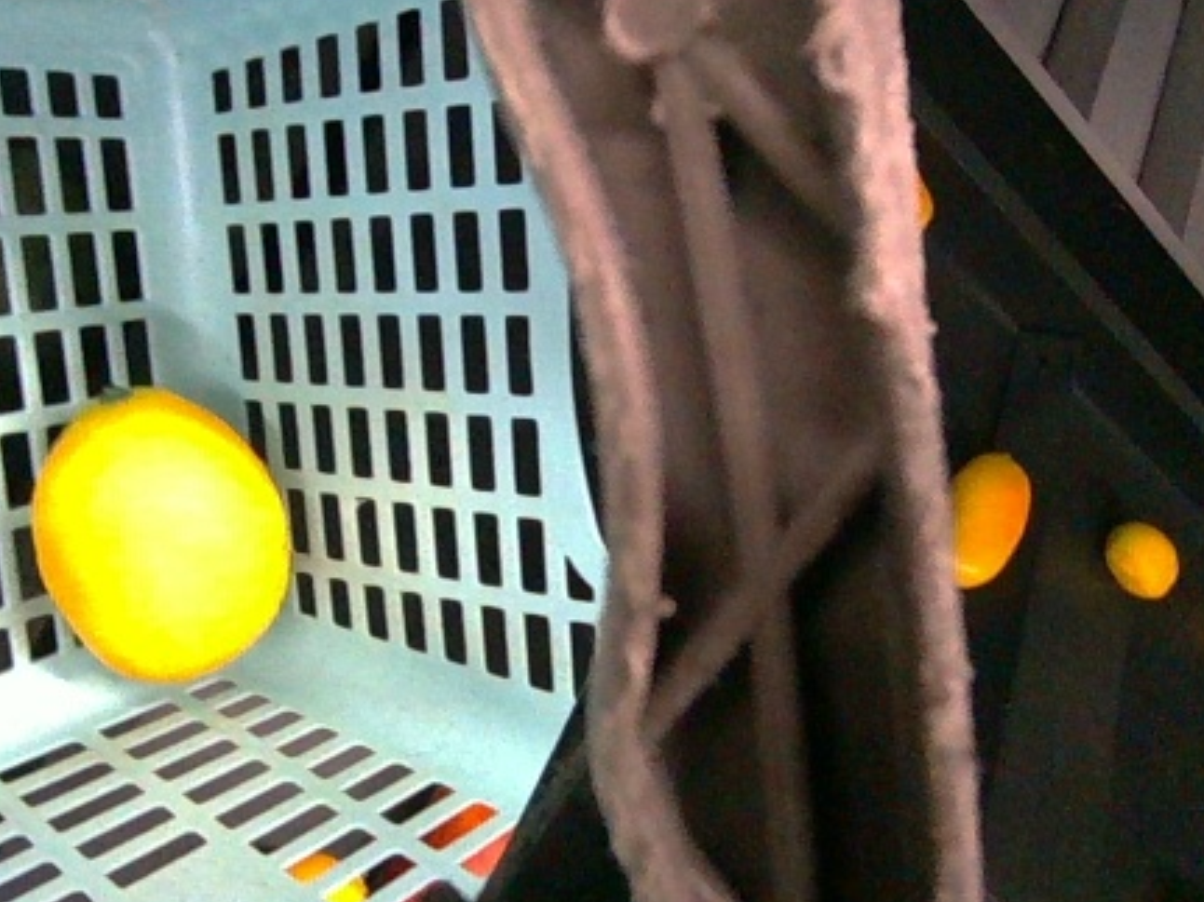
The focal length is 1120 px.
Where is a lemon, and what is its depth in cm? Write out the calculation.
Pixel: (160, 531)
Edge pixels: (81, 410), (239, 657)
Apparent span = √((239 - 81)² + (657 - 410)²) = 293 px
Actual span ≈ 8.0 cm
Distance = focal length × actual span / apparent span = 1120 × 8.0 / 293 = 30.6 cm
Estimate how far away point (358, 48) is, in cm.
28.0
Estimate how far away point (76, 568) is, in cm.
28.4
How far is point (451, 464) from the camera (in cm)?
29.3
